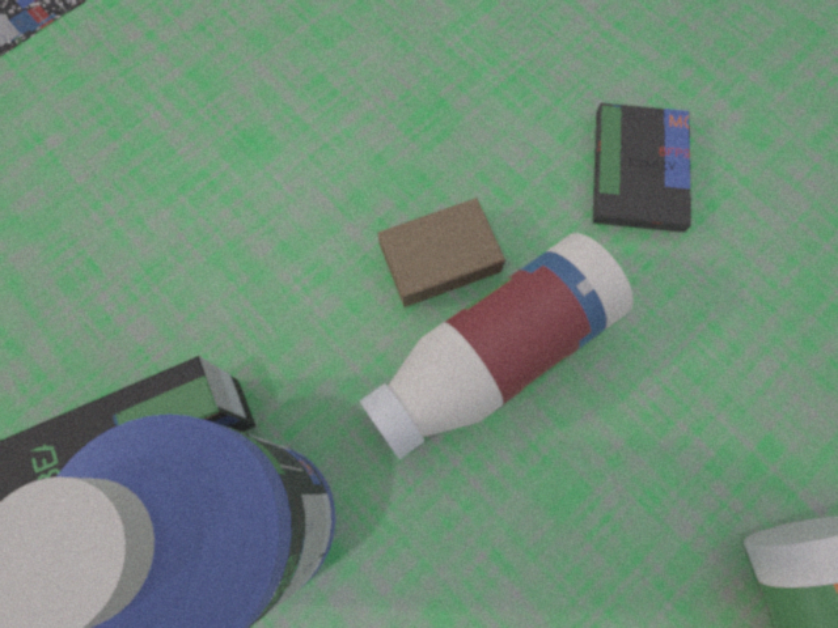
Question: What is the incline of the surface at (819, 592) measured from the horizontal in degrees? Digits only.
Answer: 38

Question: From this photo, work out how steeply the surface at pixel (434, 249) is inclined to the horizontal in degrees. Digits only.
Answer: 0

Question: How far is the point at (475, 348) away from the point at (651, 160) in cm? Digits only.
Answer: 14.8

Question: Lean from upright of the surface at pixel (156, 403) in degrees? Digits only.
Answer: 90

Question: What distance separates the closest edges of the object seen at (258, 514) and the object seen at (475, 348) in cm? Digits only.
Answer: 3.2

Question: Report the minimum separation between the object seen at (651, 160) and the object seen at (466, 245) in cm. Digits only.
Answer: 5.4

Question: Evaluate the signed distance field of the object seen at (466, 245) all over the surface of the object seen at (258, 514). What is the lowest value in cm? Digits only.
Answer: 8.4

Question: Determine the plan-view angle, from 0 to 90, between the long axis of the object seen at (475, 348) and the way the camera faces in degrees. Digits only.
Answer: 56

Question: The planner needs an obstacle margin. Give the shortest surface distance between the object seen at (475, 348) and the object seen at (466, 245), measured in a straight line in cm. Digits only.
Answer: 1.0

